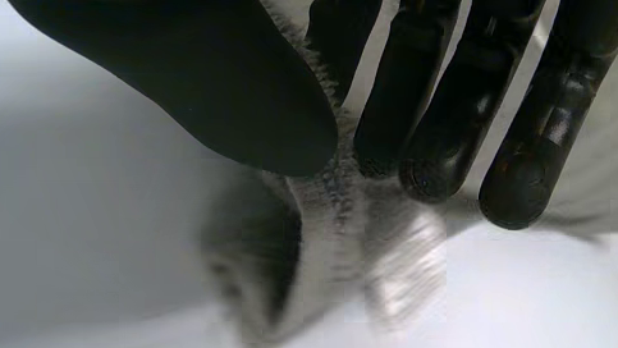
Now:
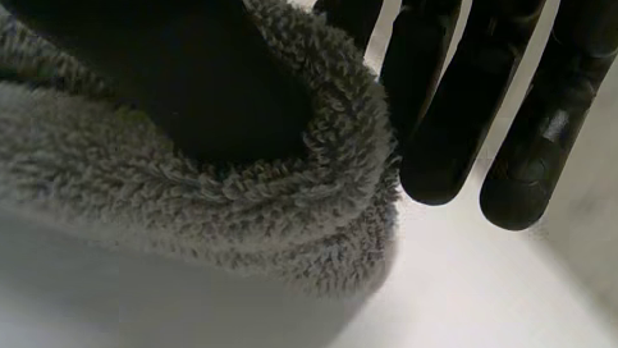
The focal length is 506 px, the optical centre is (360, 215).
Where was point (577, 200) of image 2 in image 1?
out of view
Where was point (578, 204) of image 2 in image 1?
out of view
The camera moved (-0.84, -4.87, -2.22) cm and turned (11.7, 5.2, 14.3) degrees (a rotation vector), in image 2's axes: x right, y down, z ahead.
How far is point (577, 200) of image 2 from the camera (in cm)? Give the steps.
Match in image 1: out of view, so can't triangulate
Depth ≈ 60.4 cm
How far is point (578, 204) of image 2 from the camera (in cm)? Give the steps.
Match in image 1: out of view, so can't triangulate
Depth ≈ 60.4 cm
